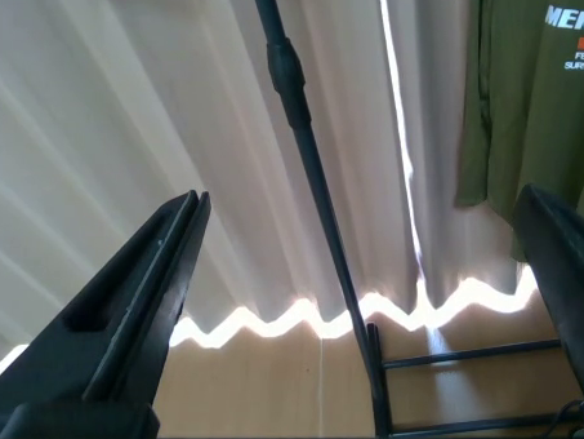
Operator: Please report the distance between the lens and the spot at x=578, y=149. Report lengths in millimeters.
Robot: approx. 478 mm
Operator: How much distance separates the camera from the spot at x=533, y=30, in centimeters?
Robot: approx. 43.8 cm
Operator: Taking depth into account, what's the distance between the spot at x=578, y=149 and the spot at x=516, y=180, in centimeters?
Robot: approx. 11.4 cm
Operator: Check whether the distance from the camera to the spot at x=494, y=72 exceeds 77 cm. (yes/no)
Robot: no
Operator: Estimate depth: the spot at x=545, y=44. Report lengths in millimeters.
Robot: approx. 430 mm
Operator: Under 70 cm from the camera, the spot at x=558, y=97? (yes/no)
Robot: yes
